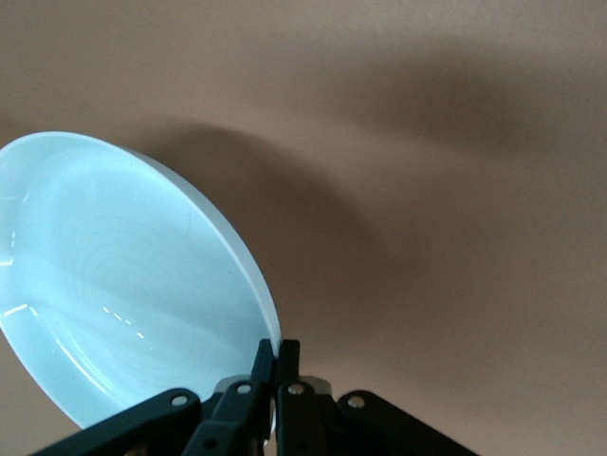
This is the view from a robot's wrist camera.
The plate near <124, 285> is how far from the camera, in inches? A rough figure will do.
Maybe 8 in.
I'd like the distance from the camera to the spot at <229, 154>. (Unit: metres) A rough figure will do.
0.23 m from the camera.
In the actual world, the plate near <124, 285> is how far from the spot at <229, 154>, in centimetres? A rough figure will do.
I'd say 10 cm.
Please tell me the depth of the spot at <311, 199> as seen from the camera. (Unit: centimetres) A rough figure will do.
The depth is 23 cm.
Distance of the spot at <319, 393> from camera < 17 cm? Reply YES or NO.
YES
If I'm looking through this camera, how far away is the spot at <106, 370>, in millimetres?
219 mm or so.
